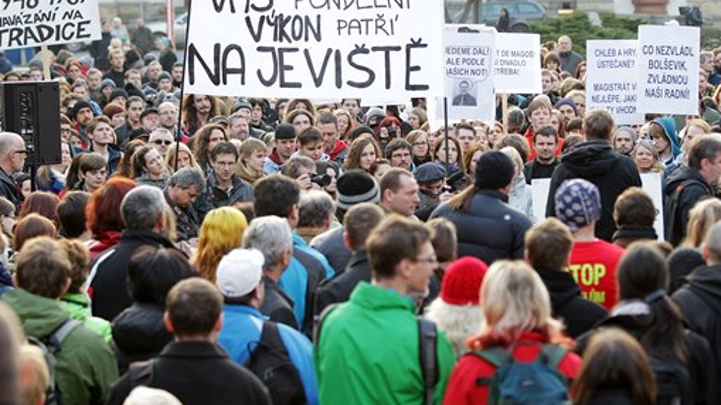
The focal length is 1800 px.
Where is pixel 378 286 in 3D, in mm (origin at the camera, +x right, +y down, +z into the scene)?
(69, 316, 6737)

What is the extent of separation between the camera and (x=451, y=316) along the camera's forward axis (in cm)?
678

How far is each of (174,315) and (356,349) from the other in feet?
2.24

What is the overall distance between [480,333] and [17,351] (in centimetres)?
278

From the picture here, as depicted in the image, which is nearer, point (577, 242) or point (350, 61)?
point (577, 242)

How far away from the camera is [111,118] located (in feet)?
61.6

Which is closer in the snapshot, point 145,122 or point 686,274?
point 686,274

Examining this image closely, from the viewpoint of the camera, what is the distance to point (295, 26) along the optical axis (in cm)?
1390

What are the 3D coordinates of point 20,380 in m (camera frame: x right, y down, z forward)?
(-0.74, 0.39, 3.93)

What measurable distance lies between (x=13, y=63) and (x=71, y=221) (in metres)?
33.4

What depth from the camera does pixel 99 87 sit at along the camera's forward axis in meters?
25.3

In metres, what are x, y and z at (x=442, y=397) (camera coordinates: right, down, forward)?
(0.30, 0.71, 6.59)

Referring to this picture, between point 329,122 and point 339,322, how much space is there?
9.22 metres

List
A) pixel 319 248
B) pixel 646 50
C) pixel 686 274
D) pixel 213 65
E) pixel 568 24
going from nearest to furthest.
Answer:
pixel 686 274 < pixel 319 248 < pixel 213 65 < pixel 646 50 < pixel 568 24

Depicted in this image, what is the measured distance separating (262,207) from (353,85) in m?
4.55

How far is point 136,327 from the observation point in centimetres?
750

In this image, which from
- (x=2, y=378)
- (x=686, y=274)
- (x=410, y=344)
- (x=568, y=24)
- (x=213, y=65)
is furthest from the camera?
(x=568, y=24)

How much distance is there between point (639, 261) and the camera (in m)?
6.76

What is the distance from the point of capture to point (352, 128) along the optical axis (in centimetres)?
1757

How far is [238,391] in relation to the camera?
21.7 feet

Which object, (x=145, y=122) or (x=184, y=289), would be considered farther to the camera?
(x=145, y=122)

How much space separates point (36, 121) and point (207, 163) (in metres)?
1.37

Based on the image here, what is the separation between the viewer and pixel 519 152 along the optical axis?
13444 millimetres
